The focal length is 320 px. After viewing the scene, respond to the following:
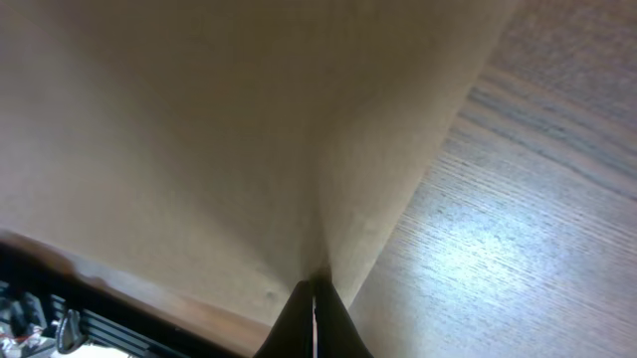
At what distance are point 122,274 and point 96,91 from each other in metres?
0.196

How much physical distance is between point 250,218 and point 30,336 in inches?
14.05

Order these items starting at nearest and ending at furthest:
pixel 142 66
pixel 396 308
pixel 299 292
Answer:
pixel 299 292, pixel 142 66, pixel 396 308

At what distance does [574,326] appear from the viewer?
214 mm

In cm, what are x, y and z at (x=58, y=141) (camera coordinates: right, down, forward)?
(-20.4, -2.9, 25.3)

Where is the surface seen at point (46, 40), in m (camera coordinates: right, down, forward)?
(-0.176, -0.090, 0.210)

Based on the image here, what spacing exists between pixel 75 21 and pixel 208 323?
0.928 feet

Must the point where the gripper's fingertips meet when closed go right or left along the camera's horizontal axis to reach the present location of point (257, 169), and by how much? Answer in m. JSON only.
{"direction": "left", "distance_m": 0.038}

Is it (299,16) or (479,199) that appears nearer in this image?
(299,16)

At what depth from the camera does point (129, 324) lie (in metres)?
0.346

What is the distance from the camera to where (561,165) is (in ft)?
0.548

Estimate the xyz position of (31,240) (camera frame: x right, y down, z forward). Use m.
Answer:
(-0.299, 0.066, 0.336)

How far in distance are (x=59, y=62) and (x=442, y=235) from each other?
0.916 feet

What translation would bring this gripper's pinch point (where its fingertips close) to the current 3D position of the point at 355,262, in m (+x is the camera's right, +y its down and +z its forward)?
(0.029, 0.026, 0.140)

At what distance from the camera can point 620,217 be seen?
0.172m

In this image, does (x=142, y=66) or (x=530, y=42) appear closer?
(x=530, y=42)

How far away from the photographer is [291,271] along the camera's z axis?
254mm

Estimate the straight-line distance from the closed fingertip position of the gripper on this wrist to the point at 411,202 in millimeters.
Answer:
123

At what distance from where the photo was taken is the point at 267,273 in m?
0.261

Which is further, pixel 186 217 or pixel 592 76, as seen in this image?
pixel 186 217

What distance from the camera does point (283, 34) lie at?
168 mm

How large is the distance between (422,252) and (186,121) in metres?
0.179

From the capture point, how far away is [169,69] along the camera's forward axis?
19.6 cm

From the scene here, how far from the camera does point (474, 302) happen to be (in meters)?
0.226

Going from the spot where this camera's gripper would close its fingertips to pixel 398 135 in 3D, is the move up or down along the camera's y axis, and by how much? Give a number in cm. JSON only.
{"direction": "up", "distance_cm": 5.8}

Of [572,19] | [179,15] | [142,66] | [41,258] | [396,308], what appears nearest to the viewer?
[572,19]

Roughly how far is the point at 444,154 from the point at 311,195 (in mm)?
86
